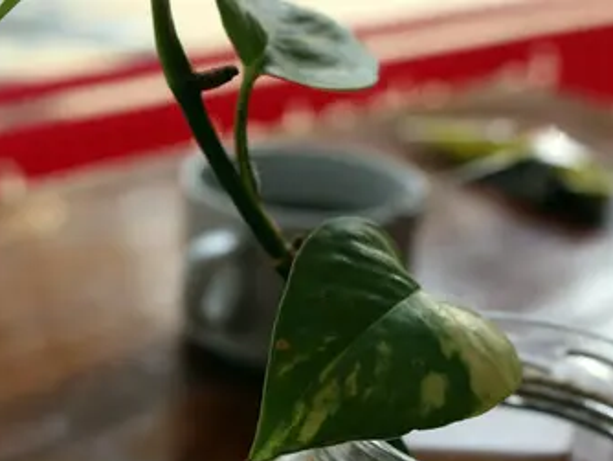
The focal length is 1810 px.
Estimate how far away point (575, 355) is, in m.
0.373
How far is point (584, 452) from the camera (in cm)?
38.4
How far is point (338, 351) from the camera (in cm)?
28.1
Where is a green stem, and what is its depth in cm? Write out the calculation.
Pixel: (245, 129)
Edges: (246, 67), (256, 199)
Size in pixels = √((256 − 246)² + (199 − 67)²) = 132 px
Real size ≈ 2.3 cm
Depth = focal length × real size / size in pixels = 1810 × 2.3 / 132 = 31.5 cm
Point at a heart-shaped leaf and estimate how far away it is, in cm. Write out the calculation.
Pixel: (371, 349)
Edges: (272, 344), (518, 359)
Size in pixels = √((518 − 272)² + (359 − 344)²) = 246 px
Real size ≈ 3.9 cm
Depth = focal length × real size / size in pixels = 1810 × 3.9 / 246 = 28.7 cm
